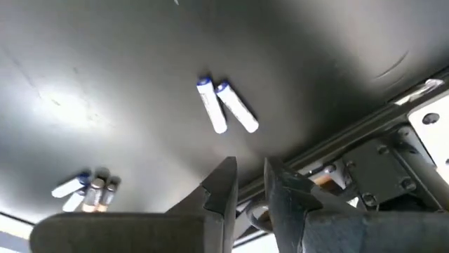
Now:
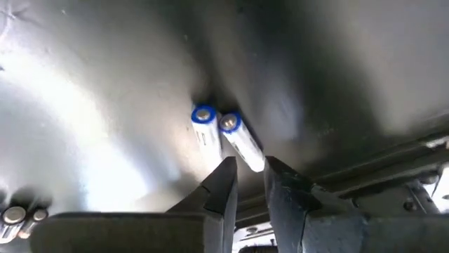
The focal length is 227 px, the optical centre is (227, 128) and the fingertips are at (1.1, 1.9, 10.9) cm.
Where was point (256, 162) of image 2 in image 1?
[248, 122]
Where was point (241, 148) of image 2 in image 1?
[235, 108]
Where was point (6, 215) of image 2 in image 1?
[93, 183]
